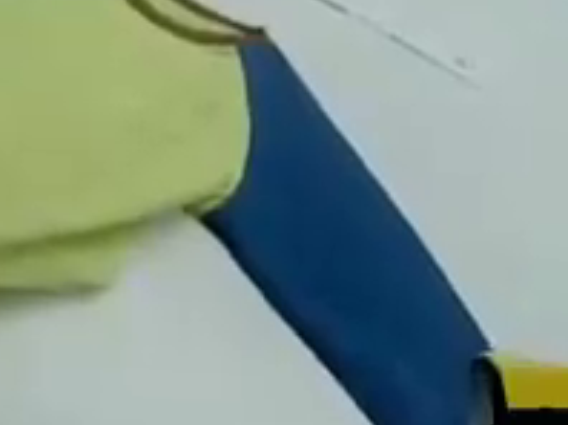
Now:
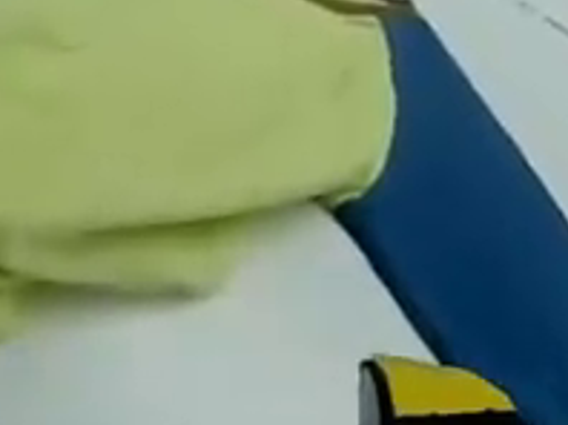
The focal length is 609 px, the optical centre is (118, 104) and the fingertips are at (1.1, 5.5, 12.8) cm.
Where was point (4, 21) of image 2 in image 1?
out of view
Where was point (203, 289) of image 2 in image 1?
[103, 287]
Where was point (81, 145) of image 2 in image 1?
out of view
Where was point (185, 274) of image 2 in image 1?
[89, 275]
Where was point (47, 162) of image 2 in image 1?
out of view
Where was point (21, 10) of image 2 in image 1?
out of view
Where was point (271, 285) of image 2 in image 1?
[156, 283]
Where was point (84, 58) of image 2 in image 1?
out of view
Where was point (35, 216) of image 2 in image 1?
out of view
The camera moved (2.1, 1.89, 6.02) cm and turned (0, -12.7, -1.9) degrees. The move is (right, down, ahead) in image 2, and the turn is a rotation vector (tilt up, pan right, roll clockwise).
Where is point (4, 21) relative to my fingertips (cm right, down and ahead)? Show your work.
Match in image 1: out of view, so can't triangulate
Depth by eye ≈ 34.9 cm
Right of the camera ≈ -6.7 cm
Down from the camera ≈ -4.9 cm
From the fingertips = (right, down, depth) - fingertips = (-6.7, -4.9, 34.9) - (1.1, 5.5, 12.8) = (-7.8, -10.4, 22.1) cm
Between the fingers? no
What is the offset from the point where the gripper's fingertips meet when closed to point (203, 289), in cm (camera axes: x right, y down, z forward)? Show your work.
Match in image 1: (103, 287)
Lens distortion: too large to triangulate
Depth by eye ≈ 24.1 cm
Right of the camera ≈ 3.5 cm
Down from the camera ≈ 7.6 cm
From the fingertips = (right, down, depth) - fingertips = (3.5, 7.6, 24.1) - (1.1, 5.5, 12.8) = (2.4, 2.1, 11.3) cm
Between the fingers? no
